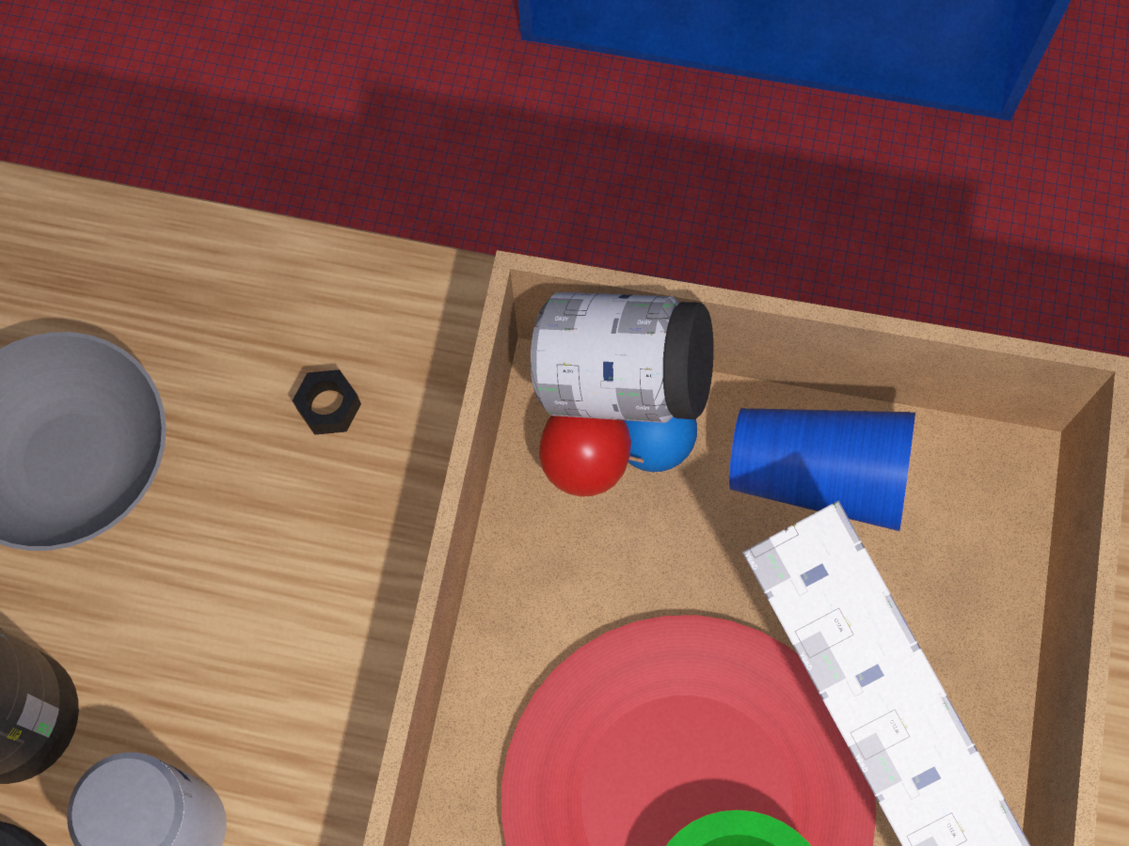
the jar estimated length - 112 millimeters
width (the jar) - 75 millimeters
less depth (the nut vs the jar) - the jar
